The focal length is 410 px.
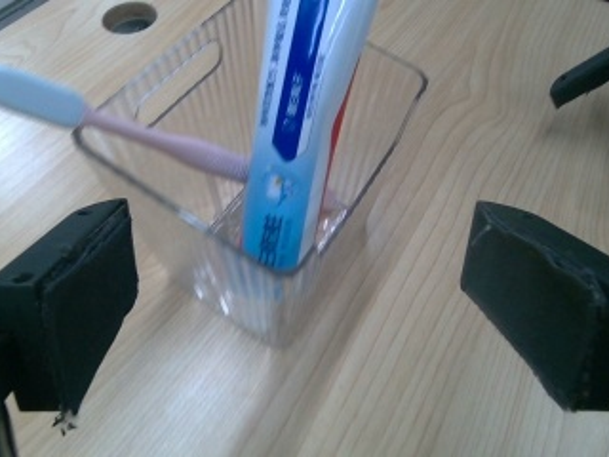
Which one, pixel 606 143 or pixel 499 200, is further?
pixel 606 143

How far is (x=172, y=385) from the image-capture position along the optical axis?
0.659ft

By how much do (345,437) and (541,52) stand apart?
0.338 metres

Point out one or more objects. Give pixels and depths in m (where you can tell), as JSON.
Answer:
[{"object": "pink toothbrush", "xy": [107, 119], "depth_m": 0.156}, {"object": "blue-and-white toothpaste tube", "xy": [303, 122], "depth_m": 0.155}, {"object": "clear ribbed plastic cup", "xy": [252, 286]}]

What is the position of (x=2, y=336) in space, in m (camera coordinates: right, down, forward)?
(-0.048, 0.017, 0.062)

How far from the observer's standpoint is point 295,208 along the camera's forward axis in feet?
0.547

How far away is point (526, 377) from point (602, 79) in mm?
202

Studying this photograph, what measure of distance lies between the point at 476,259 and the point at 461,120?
238 mm

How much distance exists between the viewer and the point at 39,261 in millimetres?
67

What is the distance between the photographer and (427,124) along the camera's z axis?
0.992ft

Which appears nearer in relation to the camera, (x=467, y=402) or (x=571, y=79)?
(x=467, y=402)

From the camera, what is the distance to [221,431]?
0.192m

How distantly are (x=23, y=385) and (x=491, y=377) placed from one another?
0.209m

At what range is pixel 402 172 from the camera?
0.279 meters

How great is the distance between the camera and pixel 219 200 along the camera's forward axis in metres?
0.259

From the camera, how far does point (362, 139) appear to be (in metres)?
0.211

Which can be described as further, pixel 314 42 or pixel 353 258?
pixel 353 258

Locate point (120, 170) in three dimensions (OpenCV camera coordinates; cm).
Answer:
(-6.5, -2.1, 14.0)
